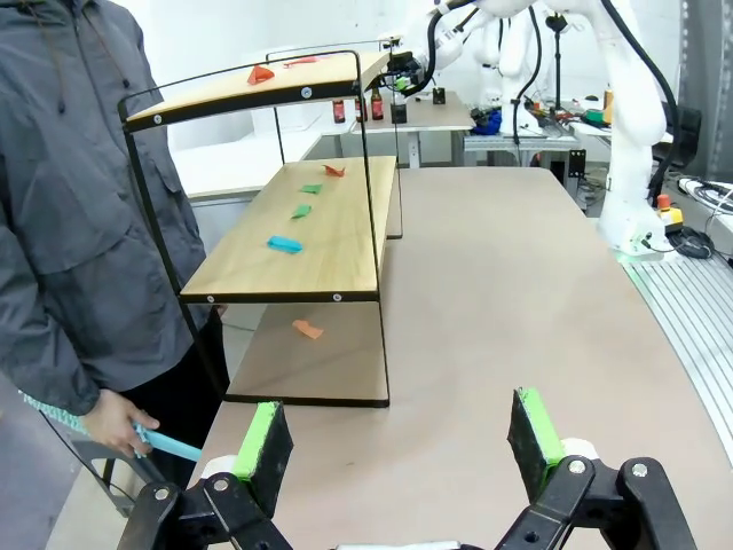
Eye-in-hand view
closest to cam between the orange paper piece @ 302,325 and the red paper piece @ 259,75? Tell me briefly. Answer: The red paper piece sits closer.
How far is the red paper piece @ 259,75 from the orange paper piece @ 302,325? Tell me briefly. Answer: roughly 35.7 cm
